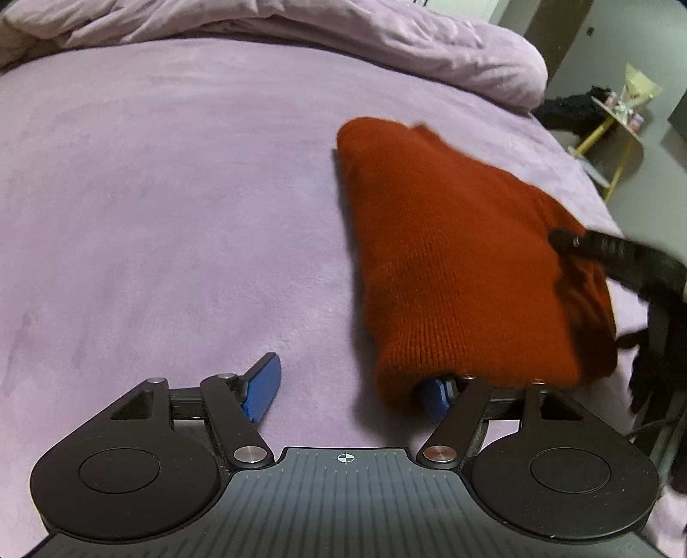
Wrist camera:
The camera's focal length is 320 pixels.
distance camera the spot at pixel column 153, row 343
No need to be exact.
Maybe 6 inches.
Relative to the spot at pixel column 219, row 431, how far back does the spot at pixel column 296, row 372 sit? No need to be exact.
Around 3 inches, I think.
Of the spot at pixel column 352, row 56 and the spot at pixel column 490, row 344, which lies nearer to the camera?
The closer one is the spot at pixel column 490, row 344.
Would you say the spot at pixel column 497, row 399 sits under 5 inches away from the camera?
Yes.
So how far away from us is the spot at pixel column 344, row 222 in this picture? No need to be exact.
That's 9 inches.
